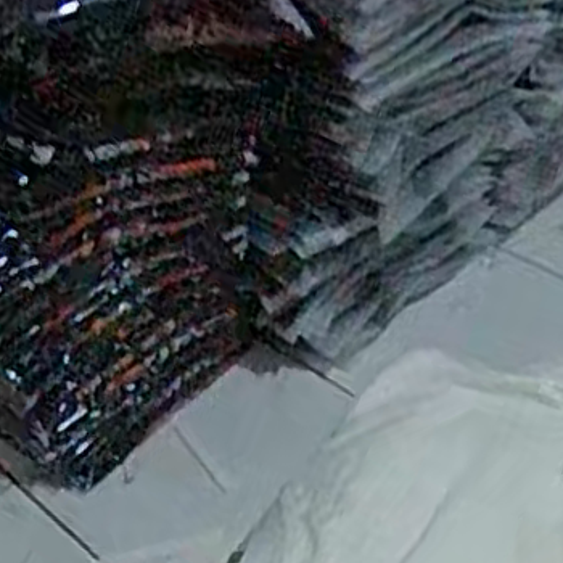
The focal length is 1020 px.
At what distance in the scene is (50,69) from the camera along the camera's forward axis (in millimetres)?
708

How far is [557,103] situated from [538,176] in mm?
105

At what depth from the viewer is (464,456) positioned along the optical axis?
49.8cm

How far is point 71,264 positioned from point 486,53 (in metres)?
0.444

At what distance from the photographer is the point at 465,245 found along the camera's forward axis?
3.769 ft

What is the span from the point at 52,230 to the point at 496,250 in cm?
58.8

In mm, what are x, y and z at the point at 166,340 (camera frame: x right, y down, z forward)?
(-104, 53, 921)

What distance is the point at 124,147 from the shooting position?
0.781m

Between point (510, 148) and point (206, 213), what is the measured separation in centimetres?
38.4

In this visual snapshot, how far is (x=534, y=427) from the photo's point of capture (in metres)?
0.514

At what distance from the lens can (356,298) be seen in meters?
1.010

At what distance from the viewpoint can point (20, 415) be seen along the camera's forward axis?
2.767ft

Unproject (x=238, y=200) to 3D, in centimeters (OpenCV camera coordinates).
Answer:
(-3.7, -7.0, 88.9)

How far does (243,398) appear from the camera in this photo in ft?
3.288

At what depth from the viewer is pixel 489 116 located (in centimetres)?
103.7

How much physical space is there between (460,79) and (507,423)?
52.6cm

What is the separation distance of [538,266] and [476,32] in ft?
1.056

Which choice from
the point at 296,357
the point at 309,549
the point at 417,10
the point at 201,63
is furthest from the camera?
the point at 296,357

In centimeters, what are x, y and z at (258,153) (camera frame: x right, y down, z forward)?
(-2.0, -10.7, 86.8)

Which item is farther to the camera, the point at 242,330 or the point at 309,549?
the point at 242,330

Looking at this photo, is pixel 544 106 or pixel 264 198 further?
pixel 544 106

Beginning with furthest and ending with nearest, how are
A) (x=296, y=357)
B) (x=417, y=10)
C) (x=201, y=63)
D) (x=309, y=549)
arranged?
(x=296, y=357)
(x=417, y=10)
(x=201, y=63)
(x=309, y=549)

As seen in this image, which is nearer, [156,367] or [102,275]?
[102,275]
